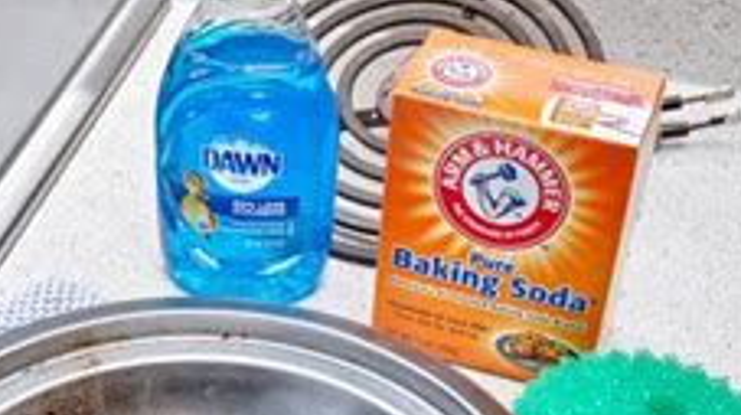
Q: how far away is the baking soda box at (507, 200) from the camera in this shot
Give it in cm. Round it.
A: 92
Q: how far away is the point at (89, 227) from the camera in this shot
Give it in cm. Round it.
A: 106
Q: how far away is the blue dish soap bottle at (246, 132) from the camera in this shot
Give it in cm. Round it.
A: 96
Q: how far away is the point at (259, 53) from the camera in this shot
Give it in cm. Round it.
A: 97
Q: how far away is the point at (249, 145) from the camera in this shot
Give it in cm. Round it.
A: 96
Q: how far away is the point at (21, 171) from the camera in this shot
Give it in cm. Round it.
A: 109
